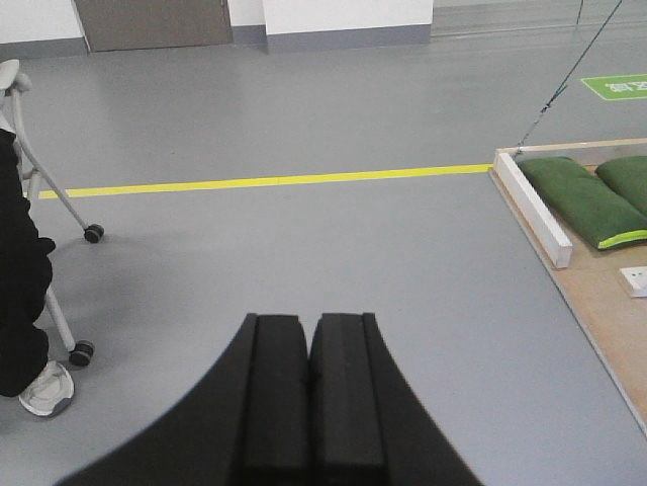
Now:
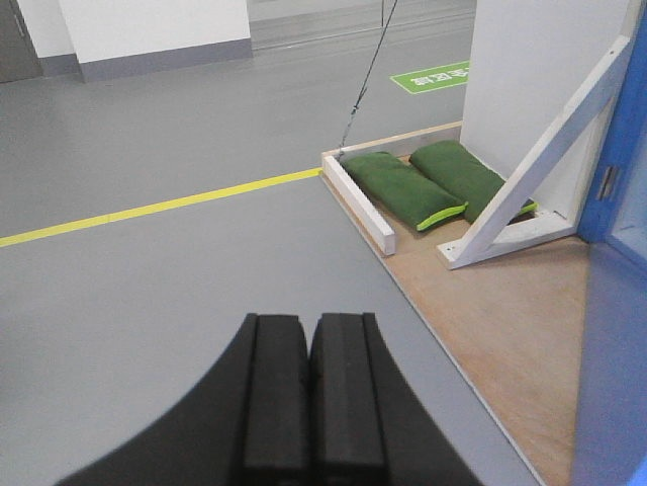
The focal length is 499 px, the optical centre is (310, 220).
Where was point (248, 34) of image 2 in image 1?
[429, 20]
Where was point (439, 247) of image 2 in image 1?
[622, 270]
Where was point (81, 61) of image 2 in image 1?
[268, 32]
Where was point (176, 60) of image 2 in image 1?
[354, 39]
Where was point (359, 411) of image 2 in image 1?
on the gripper
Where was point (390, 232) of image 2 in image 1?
[567, 244]
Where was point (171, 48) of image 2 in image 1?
[352, 27]
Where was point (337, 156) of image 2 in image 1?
[513, 154]
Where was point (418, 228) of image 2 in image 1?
[598, 245]
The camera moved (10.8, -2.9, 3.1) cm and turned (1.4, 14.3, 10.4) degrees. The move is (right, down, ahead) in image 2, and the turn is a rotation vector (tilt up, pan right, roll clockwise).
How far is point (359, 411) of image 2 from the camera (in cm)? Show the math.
Match in image 1: it moves with the camera, so can't triangulate
Depth by eye ≈ 9.9 cm
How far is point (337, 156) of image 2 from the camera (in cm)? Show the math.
Match in image 1: (513, 154)
Lens distortion: small
Without the rotation = (513, 154) rotated by (-1.4, -14.3, -10.4) degrees = (366, 148)
Parallax in x = 366 - 337 = 29 px
Pixels from centre = 366 - 310 = 56 px
Depth = (focal length × move right - pixels from centre × move ahead) / parallax = (499 × 10.8 - 56 × 3.1) / 29 = (5389.2 - 173.6) / 29 = 5215.6 / 29 = 179.8 cm
